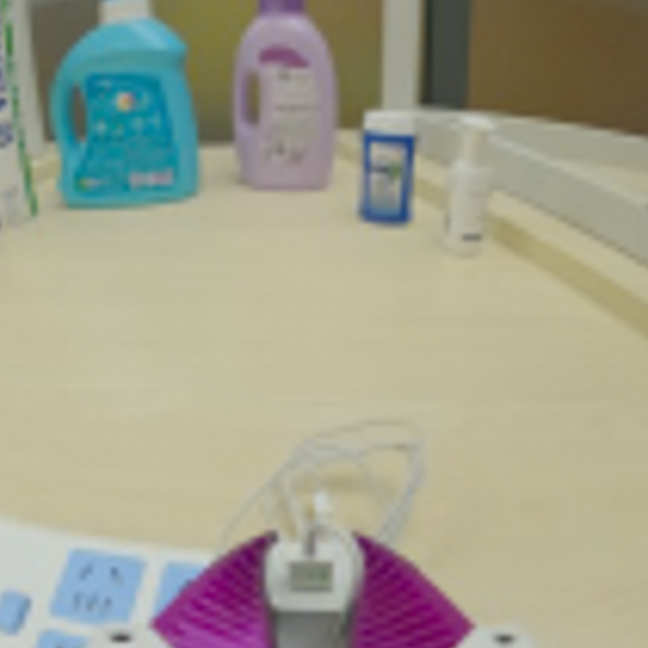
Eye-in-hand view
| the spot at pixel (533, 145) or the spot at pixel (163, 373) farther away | the spot at pixel (533, 145) |
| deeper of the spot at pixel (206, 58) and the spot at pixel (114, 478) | the spot at pixel (206, 58) |
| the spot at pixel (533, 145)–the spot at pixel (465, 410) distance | 22.7 inches |
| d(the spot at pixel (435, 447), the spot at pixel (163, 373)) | 7.1 inches |
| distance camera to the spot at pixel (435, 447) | 11.4 inches |
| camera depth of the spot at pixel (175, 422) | 12.0 inches |
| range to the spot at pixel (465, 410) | 12.4 inches |
